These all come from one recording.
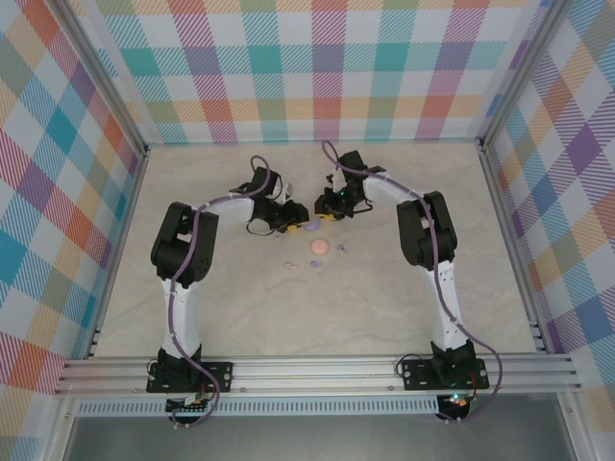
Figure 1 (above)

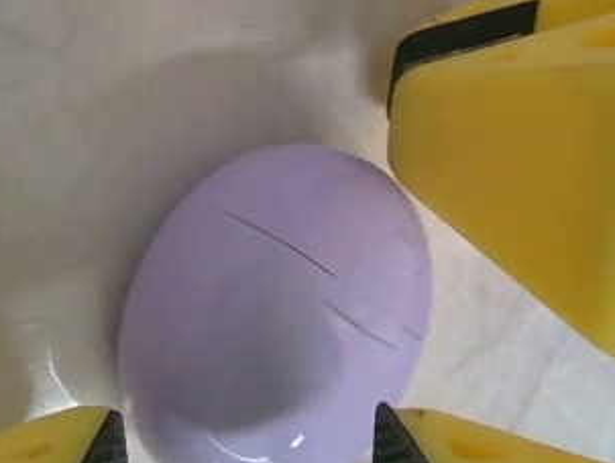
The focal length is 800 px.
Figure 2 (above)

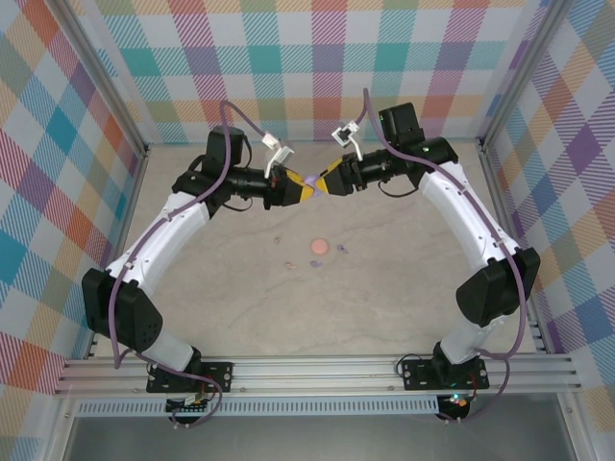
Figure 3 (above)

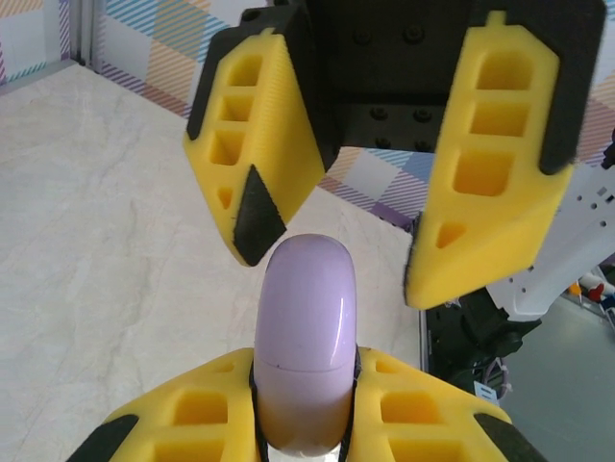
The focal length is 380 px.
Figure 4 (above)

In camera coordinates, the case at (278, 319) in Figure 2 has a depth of 9.8 cm.
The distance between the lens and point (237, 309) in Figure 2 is 9.6 cm.
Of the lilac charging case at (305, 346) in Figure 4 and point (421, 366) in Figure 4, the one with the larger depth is point (421, 366) in Figure 4.
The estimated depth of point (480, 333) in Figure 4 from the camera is 47.7 cm.
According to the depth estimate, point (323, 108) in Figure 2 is 12.2 cm from the camera.
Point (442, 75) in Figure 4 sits 12.3 cm from the camera.
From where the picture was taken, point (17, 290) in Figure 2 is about 9.1 cm away.
